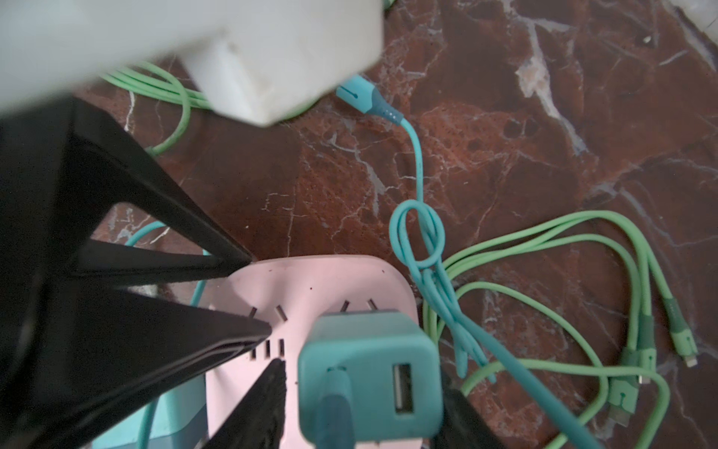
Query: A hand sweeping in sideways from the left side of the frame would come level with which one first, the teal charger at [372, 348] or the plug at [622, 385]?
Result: The teal charger
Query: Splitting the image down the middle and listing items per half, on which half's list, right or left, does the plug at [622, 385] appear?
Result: Right
